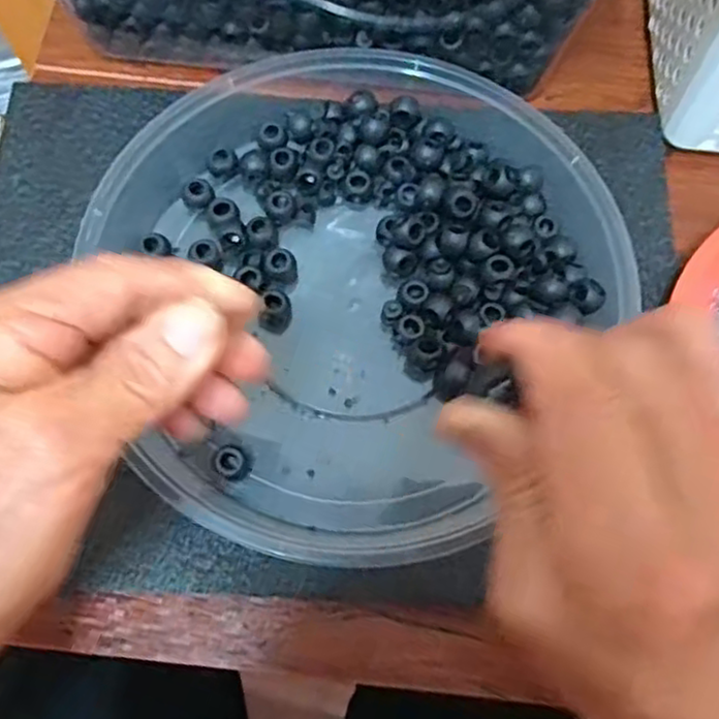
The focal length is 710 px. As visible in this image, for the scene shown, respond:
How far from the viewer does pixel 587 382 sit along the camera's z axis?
6.84 inches

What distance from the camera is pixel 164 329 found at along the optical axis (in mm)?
199

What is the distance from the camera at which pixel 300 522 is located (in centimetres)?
30.2

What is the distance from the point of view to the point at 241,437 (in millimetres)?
309

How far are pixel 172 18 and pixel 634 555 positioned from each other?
0.329 meters

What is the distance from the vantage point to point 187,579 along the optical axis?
0.293 m

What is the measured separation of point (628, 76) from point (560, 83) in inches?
1.62

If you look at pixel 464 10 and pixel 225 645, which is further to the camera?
pixel 464 10

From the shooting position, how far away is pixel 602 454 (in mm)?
165

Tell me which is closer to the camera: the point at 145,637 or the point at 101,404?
the point at 101,404

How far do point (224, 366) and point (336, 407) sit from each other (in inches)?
3.79

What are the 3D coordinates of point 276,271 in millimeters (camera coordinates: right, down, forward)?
(-39, -41, 331)

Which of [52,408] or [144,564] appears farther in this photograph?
[144,564]

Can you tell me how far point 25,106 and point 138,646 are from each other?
0.882 feet

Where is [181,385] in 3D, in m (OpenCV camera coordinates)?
(-0.050, 0.007, 0.199)

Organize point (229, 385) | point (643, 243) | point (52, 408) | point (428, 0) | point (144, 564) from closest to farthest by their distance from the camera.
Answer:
1. point (52, 408)
2. point (229, 385)
3. point (144, 564)
4. point (428, 0)
5. point (643, 243)

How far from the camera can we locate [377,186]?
1.154ft

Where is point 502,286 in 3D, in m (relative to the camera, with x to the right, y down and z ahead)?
(0.065, -0.033, 0.326)

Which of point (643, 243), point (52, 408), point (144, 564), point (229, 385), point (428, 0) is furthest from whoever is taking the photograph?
point (643, 243)

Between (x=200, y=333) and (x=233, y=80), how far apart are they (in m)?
0.181

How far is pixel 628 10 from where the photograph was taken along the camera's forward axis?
1.363 ft

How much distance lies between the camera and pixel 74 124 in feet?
1.182
